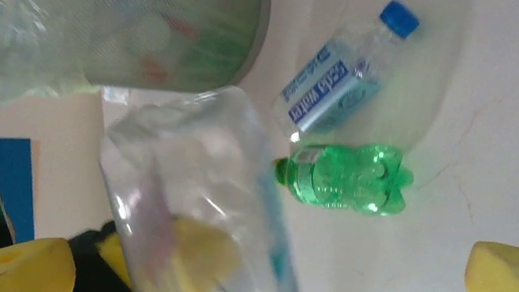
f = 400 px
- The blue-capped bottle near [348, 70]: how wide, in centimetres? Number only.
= 6.5
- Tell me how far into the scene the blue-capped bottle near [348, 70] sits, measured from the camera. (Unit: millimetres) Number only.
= 347
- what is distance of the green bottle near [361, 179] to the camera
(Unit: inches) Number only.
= 12.9
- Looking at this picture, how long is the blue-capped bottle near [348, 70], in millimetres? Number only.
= 160
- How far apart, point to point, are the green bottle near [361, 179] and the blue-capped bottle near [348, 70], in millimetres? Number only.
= 95
